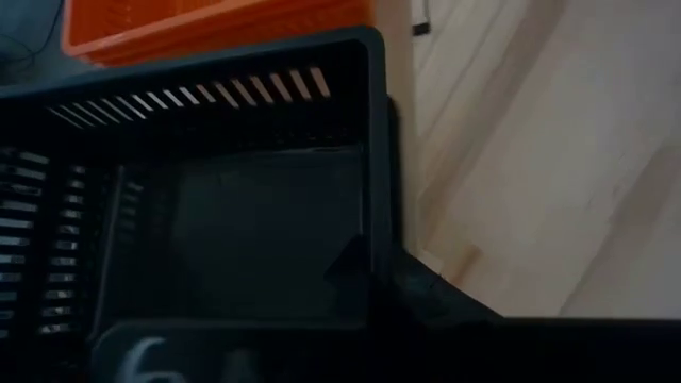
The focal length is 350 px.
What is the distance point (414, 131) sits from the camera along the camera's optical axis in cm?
32.5

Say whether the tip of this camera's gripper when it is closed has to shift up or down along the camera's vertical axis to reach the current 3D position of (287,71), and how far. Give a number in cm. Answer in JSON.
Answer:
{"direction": "up", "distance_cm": 6.8}

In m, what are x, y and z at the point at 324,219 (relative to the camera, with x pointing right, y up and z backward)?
(-0.010, -0.013, -0.181)

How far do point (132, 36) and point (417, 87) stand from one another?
0.802 ft

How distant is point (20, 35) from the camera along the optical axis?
169.2 cm

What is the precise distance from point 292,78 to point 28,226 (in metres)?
0.167

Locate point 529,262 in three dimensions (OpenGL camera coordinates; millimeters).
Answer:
(154, -55, -282)

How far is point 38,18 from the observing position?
5.464ft

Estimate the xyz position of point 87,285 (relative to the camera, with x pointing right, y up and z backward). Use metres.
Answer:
(-0.152, -0.054, -0.203)

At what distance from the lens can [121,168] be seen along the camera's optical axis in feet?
0.720

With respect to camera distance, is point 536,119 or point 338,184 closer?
point 338,184

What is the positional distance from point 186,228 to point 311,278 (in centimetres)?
8.3

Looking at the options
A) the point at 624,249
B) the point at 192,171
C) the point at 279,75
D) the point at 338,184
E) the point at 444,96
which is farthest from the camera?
the point at 444,96

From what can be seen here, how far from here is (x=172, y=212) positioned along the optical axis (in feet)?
0.674

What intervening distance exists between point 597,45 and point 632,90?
1.85 inches

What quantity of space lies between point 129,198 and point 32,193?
0.046 m

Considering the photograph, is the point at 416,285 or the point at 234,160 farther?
the point at 234,160

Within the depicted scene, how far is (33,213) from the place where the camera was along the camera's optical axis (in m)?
0.186

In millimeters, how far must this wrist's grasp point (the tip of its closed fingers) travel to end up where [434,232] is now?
213

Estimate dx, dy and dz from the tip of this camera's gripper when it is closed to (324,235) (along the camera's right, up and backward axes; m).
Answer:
(-0.020, -0.002, -0.070)

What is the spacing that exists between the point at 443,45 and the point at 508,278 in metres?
0.219

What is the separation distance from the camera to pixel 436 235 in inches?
12.14

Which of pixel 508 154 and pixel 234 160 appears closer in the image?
pixel 234 160

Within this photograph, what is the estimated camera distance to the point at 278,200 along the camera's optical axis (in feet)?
0.623

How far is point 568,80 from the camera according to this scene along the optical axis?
11.28 inches

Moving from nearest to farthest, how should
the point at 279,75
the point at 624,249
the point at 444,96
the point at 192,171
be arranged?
the point at 279,75 → the point at 192,171 → the point at 624,249 → the point at 444,96

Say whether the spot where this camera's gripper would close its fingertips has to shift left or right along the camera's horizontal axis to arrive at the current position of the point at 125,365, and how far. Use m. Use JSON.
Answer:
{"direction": "left", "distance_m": 0.032}
